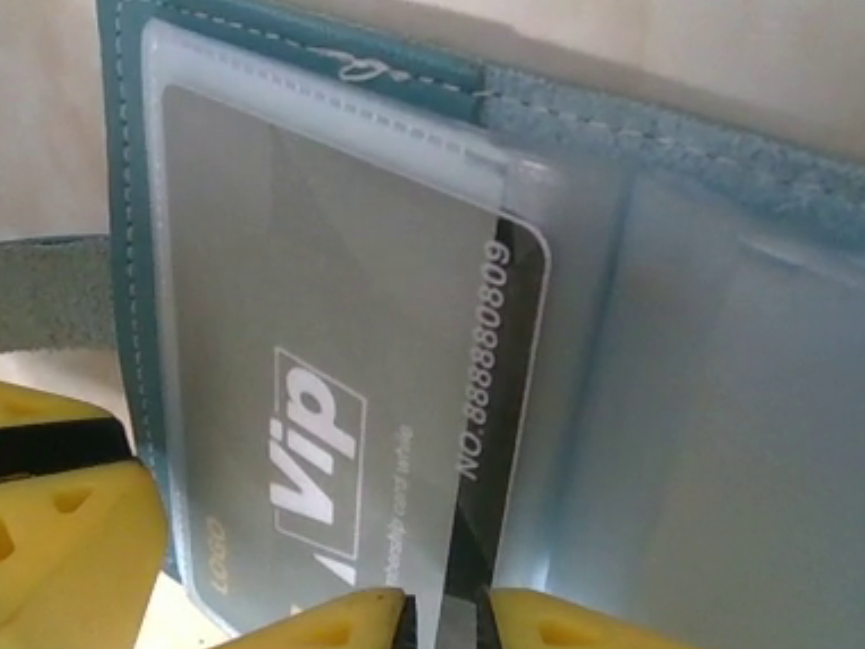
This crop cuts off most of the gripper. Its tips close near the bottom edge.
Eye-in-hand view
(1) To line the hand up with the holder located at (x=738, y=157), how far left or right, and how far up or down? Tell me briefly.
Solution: The move is 2.4cm to the right and 5.0cm up.
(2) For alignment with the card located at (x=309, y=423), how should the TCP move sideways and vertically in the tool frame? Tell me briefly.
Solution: Go 1.7cm to the left and 1.1cm up.
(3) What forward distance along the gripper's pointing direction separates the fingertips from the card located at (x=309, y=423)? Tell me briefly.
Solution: 2.2cm along the approach axis.
